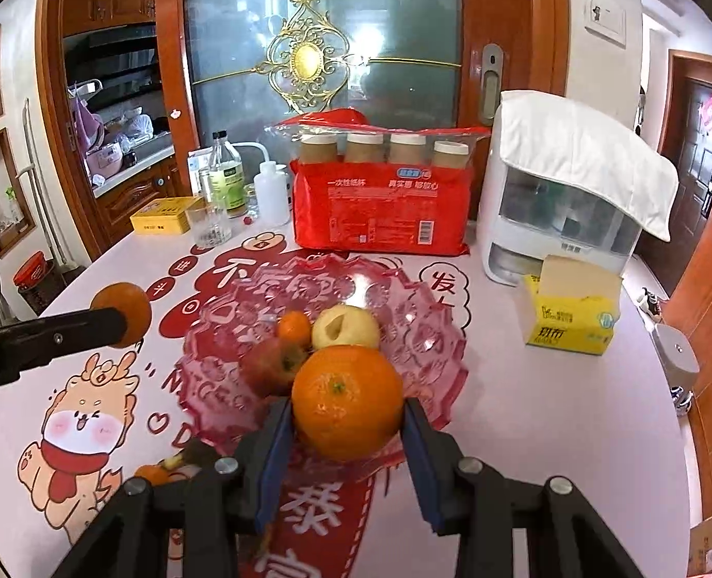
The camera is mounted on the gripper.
(1) What's the distance from my viewpoint to the spot at pixel (369, 78)?
Solution: Roughly 51.0 cm from the viewpoint.
(2) Which has the larger distance to the camera, the spot at pixel (192, 244) or the spot at pixel (539, 345)?
Solution: The farther one is the spot at pixel (192, 244).
(3) So how far away from us is the spot at pixel (459, 346) in this picture?
Solution: It's 28.0 cm away.
(4) Measured from the camera, is the spot at pixel (182, 349) farther than the spot at pixel (568, 449)?
Solution: Yes.
(5) How far does the spot at pixel (575, 242) lie from the point of view of this shot?
Solution: I'd say 36.1 cm.
(6) How much distance lies between the spot at pixel (539, 345) and the spot at pixel (459, 346), point to point?
Solution: Around 16.4 cm.
